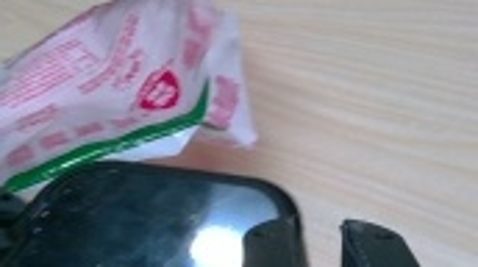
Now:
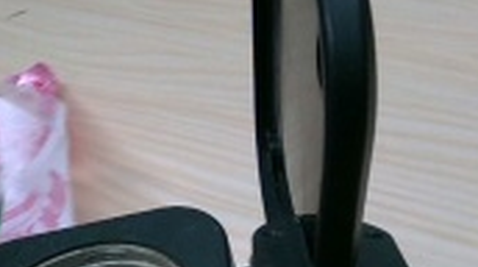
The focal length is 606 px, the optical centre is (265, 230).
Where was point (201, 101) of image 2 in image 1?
[342, 22]
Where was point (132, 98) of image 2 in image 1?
[271, 21]
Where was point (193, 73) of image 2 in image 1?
out of view
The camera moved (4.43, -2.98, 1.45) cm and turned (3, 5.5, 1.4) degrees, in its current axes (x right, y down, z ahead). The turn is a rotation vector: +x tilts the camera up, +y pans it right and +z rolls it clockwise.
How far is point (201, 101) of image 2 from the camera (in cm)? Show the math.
In image 1: (342, 22)
Lens distortion: small
With the camera's turn undone = (342, 22) rotated by (-3, -5.5, -1.4) degrees = (278, 57)
Disparity in x = 278 - 201 = 77 px
Pixels from centre = 278 - 265 = 13 px
Depth = (focal length · move right - pixels from centre · move ahead) / disparity = (606 · 4.43 - 13 · 1.45) / 77 = (2684.58 - 18.85) / 77 = 2665.73 / 77 = 34.6 cm
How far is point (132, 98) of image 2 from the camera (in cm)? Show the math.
In image 1: (271, 21)
Lens distortion: small
With the camera's turn undone = (271, 21) rotated by (-3, -5.5, -1.4) degrees = (208, 56)
Disparity in x = 208 - 132 = 76 px
Pixels from centre = 208 - 265 = -57 px
Depth = (focal length · move right - pixels from centre · move ahead) / disparity = (606 · 4.43 - (-57) · 1.45) / 76 = (2684.58 - (-82.65)) / 76 = 2767.23 / 76 = 36.4 cm
